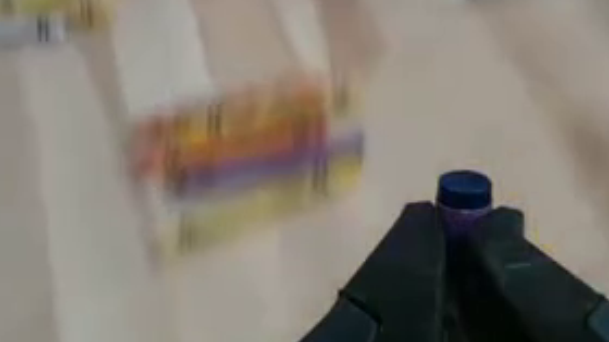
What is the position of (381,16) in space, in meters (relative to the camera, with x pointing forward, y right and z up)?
(0.364, 0.041, 0.081)

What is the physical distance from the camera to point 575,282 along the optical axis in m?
0.078

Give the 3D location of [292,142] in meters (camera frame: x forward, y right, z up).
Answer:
(0.329, -0.004, 0.013)

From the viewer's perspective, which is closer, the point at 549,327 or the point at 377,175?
the point at 549,327

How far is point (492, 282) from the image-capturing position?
0.081 meters

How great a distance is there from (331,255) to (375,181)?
0.129 ft

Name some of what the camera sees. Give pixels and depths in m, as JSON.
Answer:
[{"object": "purple crayon", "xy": [462, 192], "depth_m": 0.102}]

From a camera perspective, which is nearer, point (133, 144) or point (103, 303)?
point (103, 303)

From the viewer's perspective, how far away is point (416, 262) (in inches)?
3.31

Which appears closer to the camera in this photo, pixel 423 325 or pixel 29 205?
pixel 423 325

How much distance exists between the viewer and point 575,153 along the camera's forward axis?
305 millimetres

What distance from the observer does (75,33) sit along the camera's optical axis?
1.295 ft

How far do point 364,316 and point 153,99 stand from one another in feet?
1.003

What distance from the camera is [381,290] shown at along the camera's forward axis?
0.254ft

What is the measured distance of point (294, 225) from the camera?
313 millimetres

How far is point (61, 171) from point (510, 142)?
20.9cm

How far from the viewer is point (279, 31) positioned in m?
0.370

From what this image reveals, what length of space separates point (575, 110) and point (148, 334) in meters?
0.210
